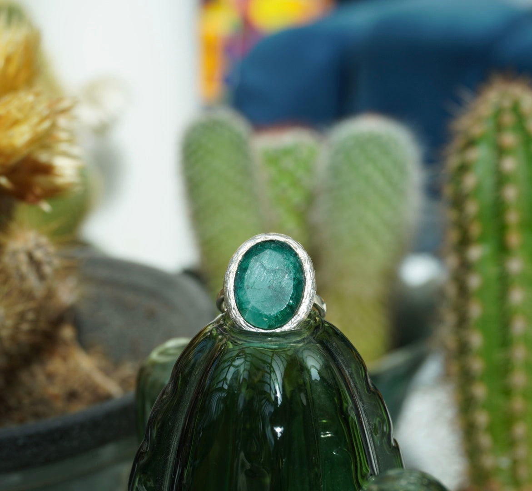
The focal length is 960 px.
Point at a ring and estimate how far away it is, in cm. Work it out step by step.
Pixel: (270, 285)
Opposite edges: (230, 316), (307, 254)
Size in the image = sqrt((307 - 230)^2 + (316 - 254)^2) = 99 px
Real size ≈ 1.8 cm
Depth = focal length * real size / size in the image = 960 * 1.8 / 99 = 17.5 cm
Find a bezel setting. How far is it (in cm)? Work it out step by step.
Pixel: (306, 288)
Opposite edges: (223, 297), (314, 271)
Size in the image = sqrt((314 - 223)^2 + (297 - 271)^2) = 95 px
Real size ≈ 1.7 cm
Depth = focal length * real size / size in the image = 960 * 1.7 / 95 = 17.2 cm
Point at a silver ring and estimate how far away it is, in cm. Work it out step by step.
Pixel: (316, 304)
Opposite edges: (216, 302), (326, 306)
Size in the image = sqrt((326 - 216)^2 + (306 - 302)^2) = 110 px
Real size ≈ 2.0 cm
Depth = focal length * real size / size in the image = 960 * 2.0 / 110 = 17.5 cm
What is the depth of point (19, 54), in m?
0.225
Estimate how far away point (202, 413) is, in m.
0.164
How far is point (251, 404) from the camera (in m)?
0.161
